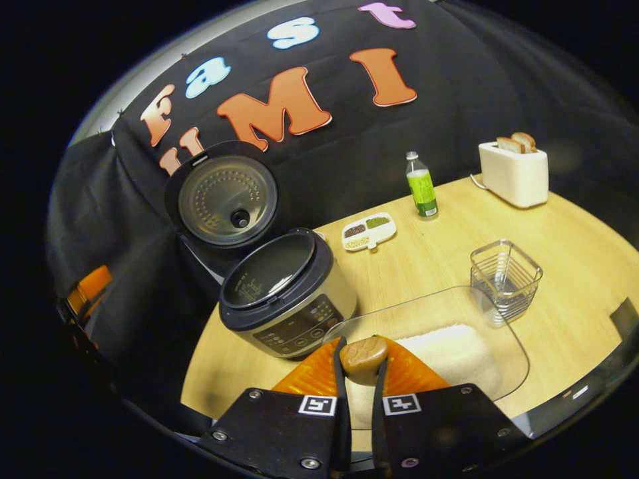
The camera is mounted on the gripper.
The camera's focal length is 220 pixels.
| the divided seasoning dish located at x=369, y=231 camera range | 0.601 metres |
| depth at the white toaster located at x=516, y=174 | 0.317 metres |
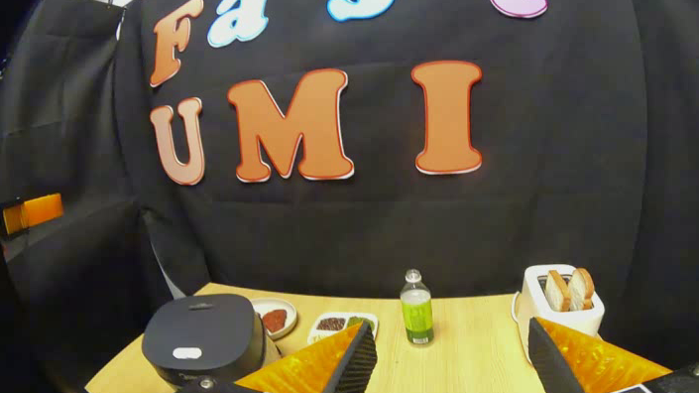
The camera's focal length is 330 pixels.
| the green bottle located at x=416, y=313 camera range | 0.601 metres |
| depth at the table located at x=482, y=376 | 0.469 metres |
